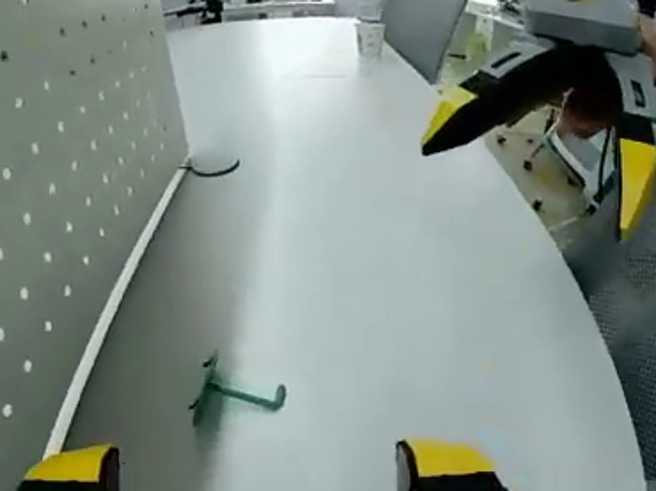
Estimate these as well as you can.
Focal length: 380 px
the surface at 265,181 to the surface at 399,284 depth separation ... 97 mm
distance the surface at 116,286 to the surface at 201,77 ... 592 mm
farther item, the surface at 201,77 vs the surface at 116,286 ... the surface at 201,77
the surface at 54,431 camera depth ... 142 mm
measured depth of the surface at 208,231 ... 292 mm
the surface at 399,284 to the surface at 265,181 dist ... 170 mm
the surface at 117,280 depth estimate ... 230 mm
the surface at 54,431–the surface at 117,280 distance ... 116 mm
